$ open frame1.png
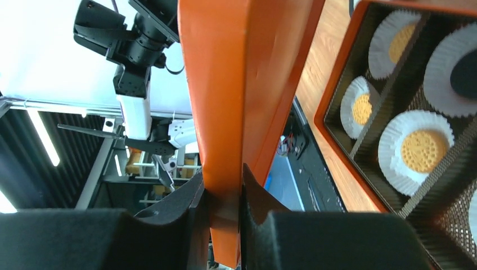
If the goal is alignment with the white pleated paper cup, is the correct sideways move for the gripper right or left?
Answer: right
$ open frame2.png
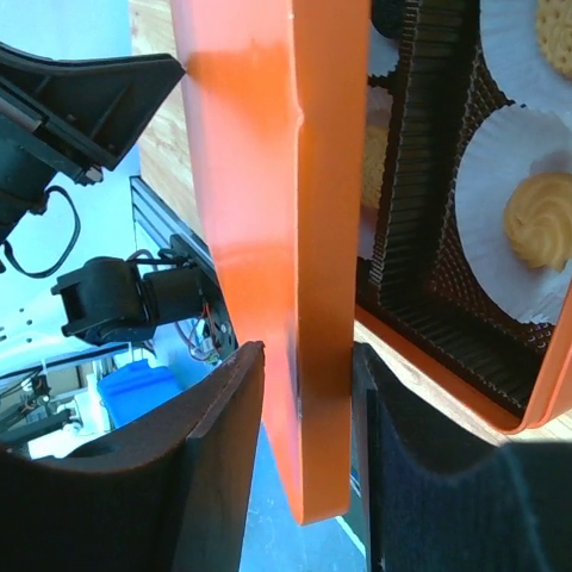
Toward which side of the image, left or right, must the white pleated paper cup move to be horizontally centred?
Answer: left
